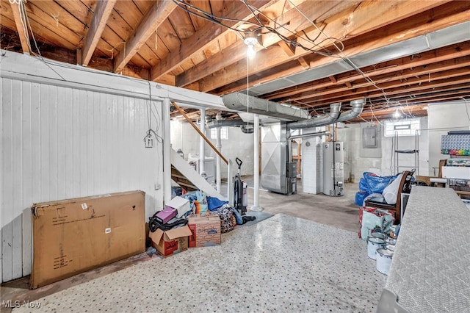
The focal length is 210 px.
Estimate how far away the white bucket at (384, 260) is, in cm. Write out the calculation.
Opposite edges: (385, 248), (380, 273)
Physical size ≈ 26.2 cm
Size in the image = √((385 - 380)² + (273 - 248)²) = 25 px
Distance = focal length × physical size / size in the image = 210 × 26.2 / 25 = 220.1 cm
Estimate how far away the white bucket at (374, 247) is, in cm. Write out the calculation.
Opposite edges: (375, 237), (375, 259)
Physical size ≈ 26.2 cm
Size in the image = 259 - 237 = 22 px
Distance = focal length × physical size / size in the image = 210 × 26.2 / 22 = 250.1 cm
